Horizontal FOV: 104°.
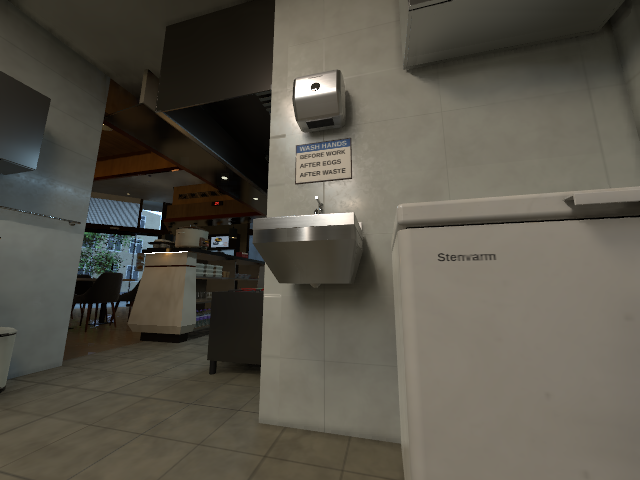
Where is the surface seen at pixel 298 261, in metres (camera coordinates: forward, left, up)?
(0.994, 0.085, -0.085)

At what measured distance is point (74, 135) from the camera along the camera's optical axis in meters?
2.204

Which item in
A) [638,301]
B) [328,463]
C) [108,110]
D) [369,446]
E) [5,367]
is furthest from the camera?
[108,110]

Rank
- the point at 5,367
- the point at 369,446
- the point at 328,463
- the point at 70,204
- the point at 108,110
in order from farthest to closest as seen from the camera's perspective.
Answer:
the point at 108,110, the point at 70,204, the point at 5,367, the point at 369,446, the point at 328,463

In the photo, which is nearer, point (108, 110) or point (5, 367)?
point (5, 367)

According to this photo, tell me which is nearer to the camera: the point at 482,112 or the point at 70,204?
the point at 482,112

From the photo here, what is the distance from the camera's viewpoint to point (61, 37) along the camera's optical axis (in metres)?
2.110

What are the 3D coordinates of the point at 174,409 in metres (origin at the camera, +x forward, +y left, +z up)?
(1.334, 0.774, -0.902)

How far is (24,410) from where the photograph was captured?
132.2 centimetres

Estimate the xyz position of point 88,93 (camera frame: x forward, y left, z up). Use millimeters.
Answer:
(2325, 2146, 1358)

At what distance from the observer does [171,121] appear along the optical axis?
197.7 centimetres

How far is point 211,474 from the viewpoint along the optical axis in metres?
0.878

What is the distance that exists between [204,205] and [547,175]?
6.866m

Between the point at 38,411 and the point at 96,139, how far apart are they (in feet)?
7.307

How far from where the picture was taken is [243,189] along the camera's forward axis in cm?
446.3

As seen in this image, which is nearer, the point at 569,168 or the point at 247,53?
the point at 569,168

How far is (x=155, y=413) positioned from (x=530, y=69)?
2501mm

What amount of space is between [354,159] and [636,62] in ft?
3.897

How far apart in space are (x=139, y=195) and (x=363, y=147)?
8.765 meters

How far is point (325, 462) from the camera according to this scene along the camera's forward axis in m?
0.937

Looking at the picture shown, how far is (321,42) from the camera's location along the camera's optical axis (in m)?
1.496

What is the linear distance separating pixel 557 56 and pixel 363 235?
3.972ft

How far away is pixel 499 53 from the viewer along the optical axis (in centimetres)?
122.6
